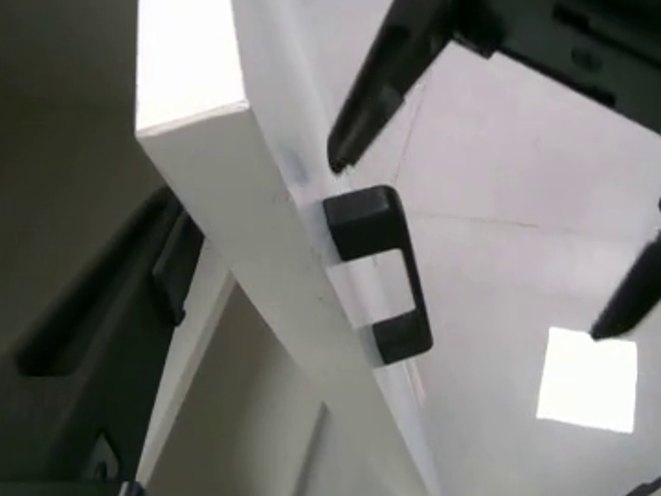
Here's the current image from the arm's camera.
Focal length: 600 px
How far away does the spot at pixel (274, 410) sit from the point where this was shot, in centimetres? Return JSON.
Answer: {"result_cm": 62.1}
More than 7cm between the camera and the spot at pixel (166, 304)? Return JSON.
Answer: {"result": true}
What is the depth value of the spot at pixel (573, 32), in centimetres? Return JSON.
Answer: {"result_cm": 19.7}
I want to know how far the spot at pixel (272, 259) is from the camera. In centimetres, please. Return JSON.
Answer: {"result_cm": 13.0}
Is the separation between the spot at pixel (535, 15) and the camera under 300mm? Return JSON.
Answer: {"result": true}
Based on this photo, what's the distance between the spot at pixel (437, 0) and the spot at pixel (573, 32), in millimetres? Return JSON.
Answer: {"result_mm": 49}
